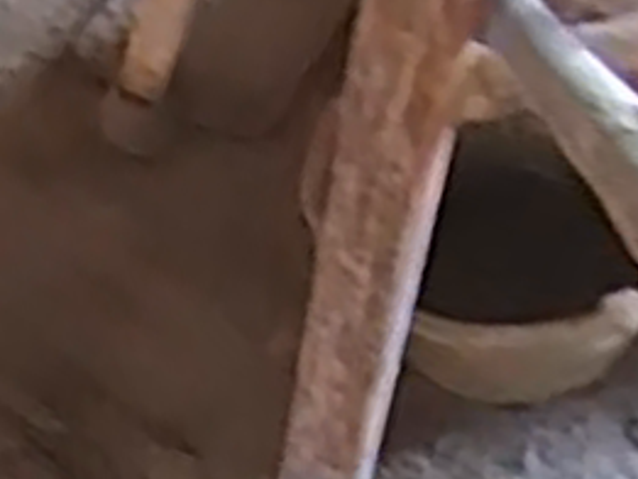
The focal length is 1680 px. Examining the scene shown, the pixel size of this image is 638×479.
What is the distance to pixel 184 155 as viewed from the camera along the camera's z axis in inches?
49.07

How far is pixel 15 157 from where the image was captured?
1.249 metres

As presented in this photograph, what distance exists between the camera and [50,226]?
1.200m

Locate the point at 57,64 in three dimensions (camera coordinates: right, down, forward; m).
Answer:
(-0.205, -0.138, 1.306)

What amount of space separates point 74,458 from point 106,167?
249 millimetres

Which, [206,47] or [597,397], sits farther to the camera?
[206,47]

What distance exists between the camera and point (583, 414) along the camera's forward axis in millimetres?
1166

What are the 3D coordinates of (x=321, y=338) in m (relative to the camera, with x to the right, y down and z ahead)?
(0.001, 0.045, 0.767)

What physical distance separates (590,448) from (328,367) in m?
0.412

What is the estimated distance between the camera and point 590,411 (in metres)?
1.166

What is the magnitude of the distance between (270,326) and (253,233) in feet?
0.230

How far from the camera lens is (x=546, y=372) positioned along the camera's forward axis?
109.4cm

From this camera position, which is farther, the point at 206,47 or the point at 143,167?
the point at 206,47

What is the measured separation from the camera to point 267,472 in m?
1.123

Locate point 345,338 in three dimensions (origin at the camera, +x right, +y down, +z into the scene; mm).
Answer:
(11, 44, 759)

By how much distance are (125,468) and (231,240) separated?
0.606 ft

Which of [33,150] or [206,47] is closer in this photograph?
[33,150]

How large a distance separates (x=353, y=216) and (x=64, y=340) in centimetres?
47.8

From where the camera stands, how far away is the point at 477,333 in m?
1.020

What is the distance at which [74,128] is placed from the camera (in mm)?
1262

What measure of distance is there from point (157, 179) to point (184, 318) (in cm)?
12.9
